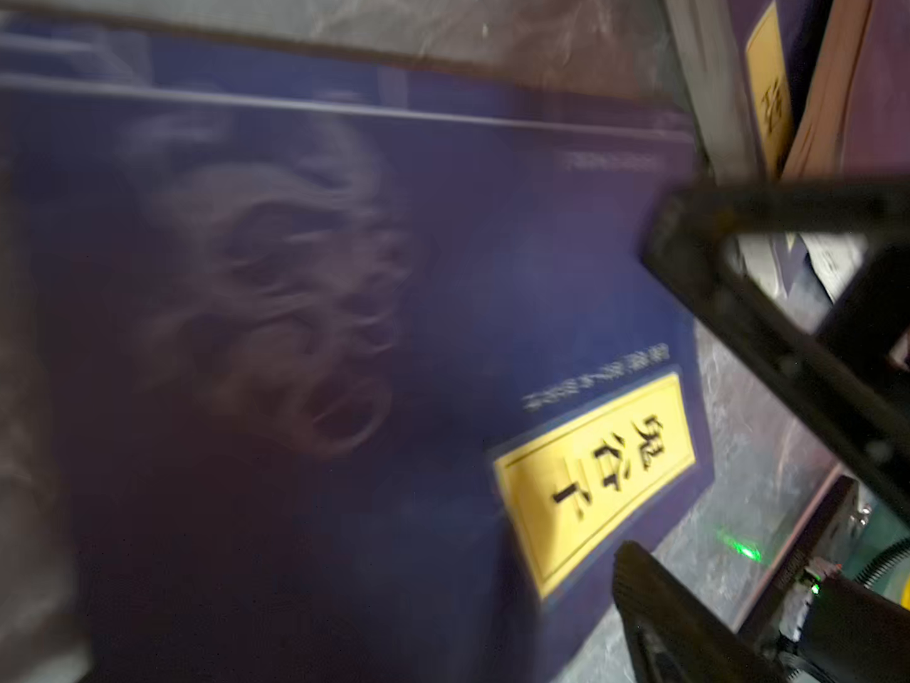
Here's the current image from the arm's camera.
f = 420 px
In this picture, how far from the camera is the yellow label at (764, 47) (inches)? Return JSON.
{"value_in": 6.0}
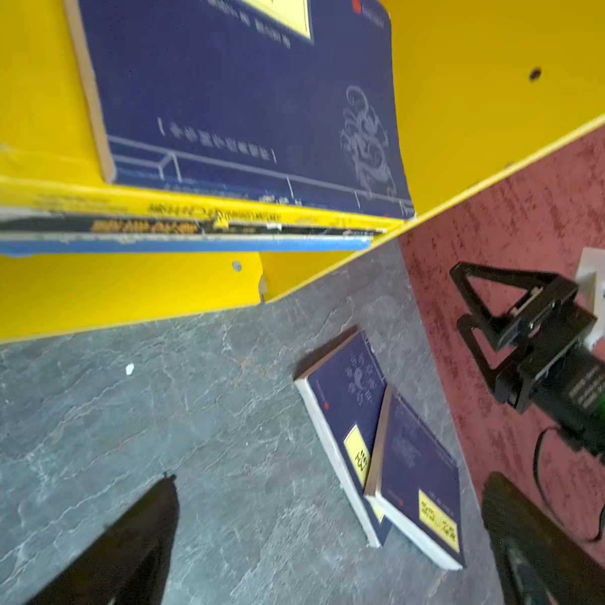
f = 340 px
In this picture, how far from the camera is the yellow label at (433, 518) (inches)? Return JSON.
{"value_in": 16.0}
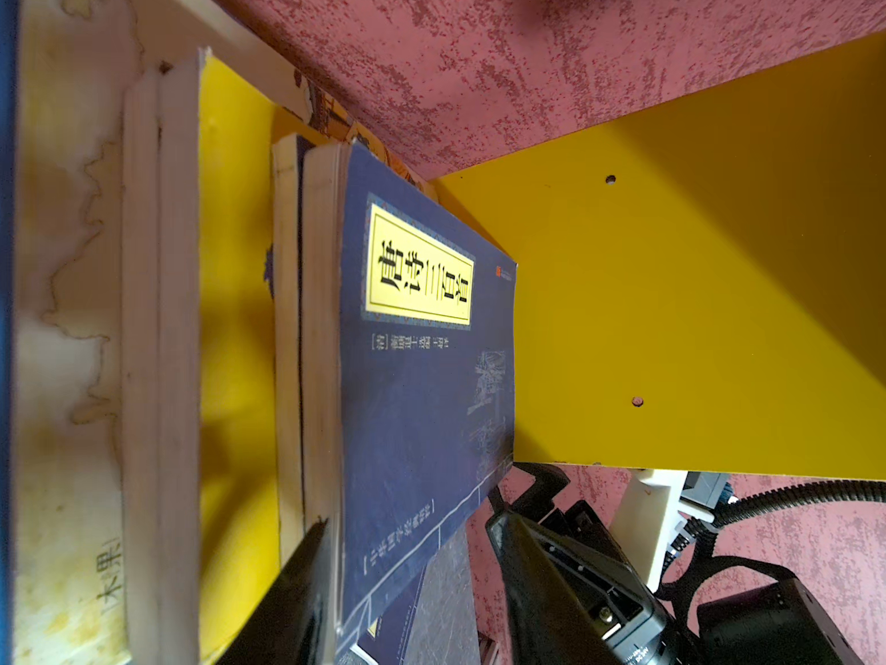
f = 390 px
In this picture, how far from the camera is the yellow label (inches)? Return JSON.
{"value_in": 5.8}
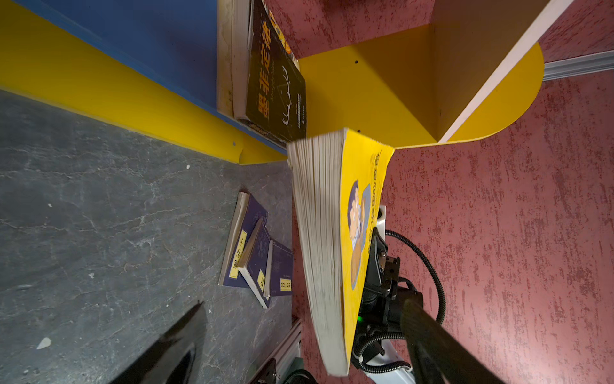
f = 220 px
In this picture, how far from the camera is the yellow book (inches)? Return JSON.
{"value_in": 4.6}
